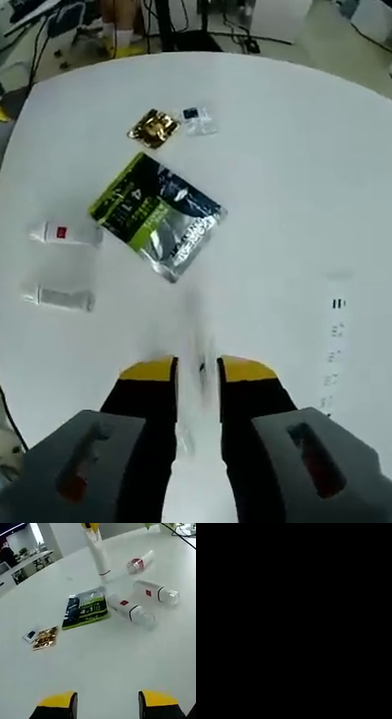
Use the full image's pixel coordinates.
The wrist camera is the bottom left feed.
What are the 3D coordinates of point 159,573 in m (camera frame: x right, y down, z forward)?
(0.192, -0.151, 0.423)

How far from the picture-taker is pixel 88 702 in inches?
7.62

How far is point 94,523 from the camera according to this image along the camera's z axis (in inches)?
13.84

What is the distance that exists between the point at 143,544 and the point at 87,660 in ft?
2.562

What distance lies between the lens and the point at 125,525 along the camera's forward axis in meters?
2.638

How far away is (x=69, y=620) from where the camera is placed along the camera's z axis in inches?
14.44

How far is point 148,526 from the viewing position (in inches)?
41.88

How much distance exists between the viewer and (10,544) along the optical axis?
4480mm

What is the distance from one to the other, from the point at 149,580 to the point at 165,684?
1.030 feet

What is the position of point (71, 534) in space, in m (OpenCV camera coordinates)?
(-0.535, -1.693, 2.543)

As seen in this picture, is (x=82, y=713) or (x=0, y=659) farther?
(x=0, y=659)

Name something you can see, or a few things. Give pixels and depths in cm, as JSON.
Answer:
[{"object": "white bottle", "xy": [99, 559], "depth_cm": 41.8}]

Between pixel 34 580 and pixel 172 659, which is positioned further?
pixel 34 580

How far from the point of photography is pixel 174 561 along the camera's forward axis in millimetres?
469

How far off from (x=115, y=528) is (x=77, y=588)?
10.184ft

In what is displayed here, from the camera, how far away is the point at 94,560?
427mm

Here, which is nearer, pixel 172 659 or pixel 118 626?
pixel 172 659

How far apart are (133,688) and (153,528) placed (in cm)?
160.7
